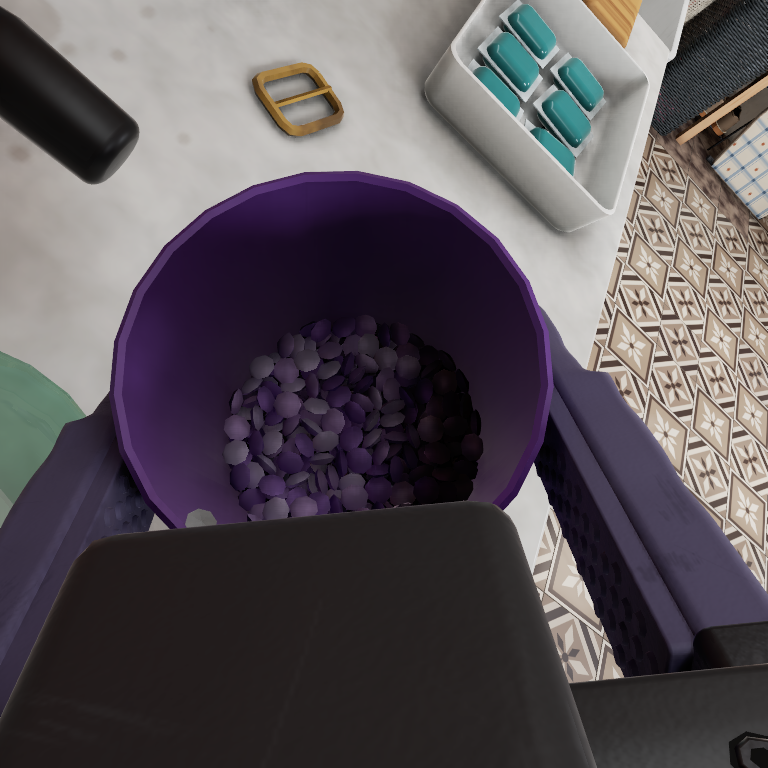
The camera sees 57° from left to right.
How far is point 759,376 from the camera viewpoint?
258.3 cm

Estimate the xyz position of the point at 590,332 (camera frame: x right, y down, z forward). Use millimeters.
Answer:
(137, -34, 473)

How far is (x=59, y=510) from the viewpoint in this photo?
4.15 inches

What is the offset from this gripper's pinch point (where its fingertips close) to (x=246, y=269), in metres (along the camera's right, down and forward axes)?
(-0.018, -0.015, -0.024)

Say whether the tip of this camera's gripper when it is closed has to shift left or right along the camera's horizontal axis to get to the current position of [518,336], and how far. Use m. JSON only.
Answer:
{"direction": "right", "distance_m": 0.034}

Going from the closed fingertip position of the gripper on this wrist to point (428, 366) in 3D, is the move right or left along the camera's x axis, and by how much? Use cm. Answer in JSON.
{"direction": "right", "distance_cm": 2.1}

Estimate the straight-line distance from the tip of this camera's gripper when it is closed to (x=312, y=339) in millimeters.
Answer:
14

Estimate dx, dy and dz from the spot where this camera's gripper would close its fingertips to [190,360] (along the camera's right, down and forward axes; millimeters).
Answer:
(-30, 3, -22)

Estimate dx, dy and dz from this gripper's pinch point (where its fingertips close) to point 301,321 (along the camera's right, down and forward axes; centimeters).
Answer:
(-1.1, -0.7, 1.0)

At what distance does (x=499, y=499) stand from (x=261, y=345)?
8.7 centimetres

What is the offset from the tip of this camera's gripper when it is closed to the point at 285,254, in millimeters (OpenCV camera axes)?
(-10, -18, -22)

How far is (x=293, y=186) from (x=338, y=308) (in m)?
0.053

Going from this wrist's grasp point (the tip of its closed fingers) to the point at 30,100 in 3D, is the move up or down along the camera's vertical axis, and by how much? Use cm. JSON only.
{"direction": "up", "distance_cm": 6.4}

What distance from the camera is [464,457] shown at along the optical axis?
0.174 metres

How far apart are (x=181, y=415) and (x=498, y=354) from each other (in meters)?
0.065

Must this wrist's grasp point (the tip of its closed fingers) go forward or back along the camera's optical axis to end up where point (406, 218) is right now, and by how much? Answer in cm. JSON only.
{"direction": "back", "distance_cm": 3.5}

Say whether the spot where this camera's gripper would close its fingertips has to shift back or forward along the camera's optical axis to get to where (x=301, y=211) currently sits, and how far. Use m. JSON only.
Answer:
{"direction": "back", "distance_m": 0.035}

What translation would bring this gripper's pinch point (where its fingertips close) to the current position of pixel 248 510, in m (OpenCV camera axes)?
(-0.023, 0.039, 0.004)

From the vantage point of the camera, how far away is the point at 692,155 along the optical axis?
295.3 cm

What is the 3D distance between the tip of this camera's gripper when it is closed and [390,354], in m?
0.015
